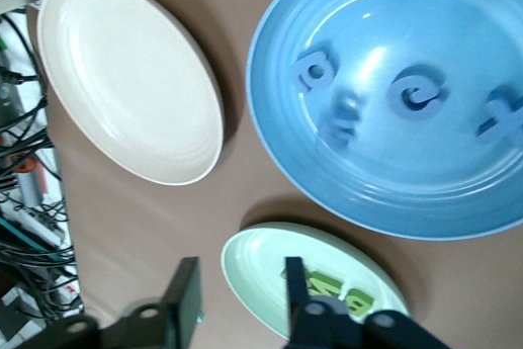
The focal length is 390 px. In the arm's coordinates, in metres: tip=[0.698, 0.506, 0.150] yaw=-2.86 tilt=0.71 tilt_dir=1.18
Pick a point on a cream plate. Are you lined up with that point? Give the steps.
Cream plate: at (131, 77)
Where the gripper would land if it went straight down: (342, 118)
Offset right in the image ~ -0.190 m
Offset up in the image ~ -0.019 m (measured in the arm's xy plane; from this camera angle, the point appears above the landing spot)
Image right, in the arm's axes = (cos(yaw), sin(yaw)) = (cos(-2.86), sin(-2.86)) = (-0.961, -0.278)
Image up, in the arm's axes = (-sin(yaw), cos(yaw)) = (0.278, -0.961)
Move = offset right * image right + offset up * image up = -0.190 * (-0.961, -0.278) + (-0.019) * (0.278, -0.961) = (0.177, 0.071) m
Goal = tip + move = (0.698, 0.506) + (0.177, 0.071) = (0.875, 0.577) m
Distance to move = sqrt(0.177**2 + 0.071**2) = 0.191 m
Lined up (within 0.02 m)? 0.191 >= 0.02, so no
